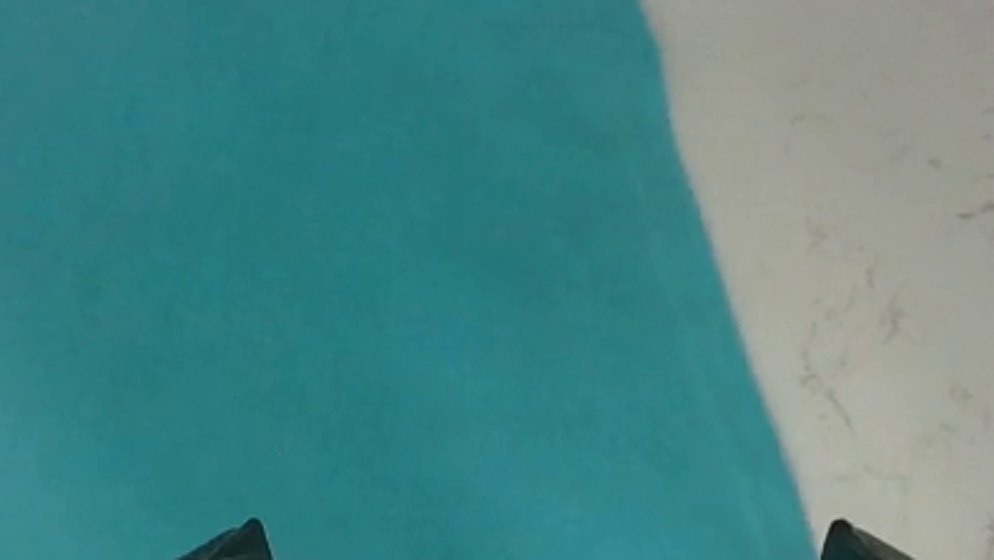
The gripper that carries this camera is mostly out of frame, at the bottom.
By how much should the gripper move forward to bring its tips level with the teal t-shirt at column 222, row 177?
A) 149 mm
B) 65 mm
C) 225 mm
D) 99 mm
A
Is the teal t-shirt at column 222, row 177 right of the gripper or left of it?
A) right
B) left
B
